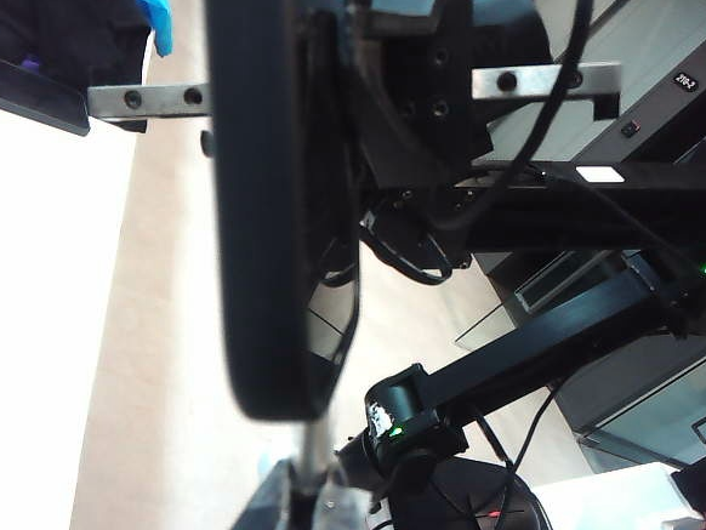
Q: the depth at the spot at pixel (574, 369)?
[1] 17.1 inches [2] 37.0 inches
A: 1
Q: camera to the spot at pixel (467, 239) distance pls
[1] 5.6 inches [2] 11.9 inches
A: 2
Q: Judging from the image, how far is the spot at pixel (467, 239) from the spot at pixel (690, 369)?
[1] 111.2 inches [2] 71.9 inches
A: 1
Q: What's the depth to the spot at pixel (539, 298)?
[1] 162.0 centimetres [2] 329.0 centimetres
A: 2
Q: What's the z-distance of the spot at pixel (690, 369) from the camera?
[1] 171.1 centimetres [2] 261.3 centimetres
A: 2
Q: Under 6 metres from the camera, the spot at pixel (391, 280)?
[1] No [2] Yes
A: 2
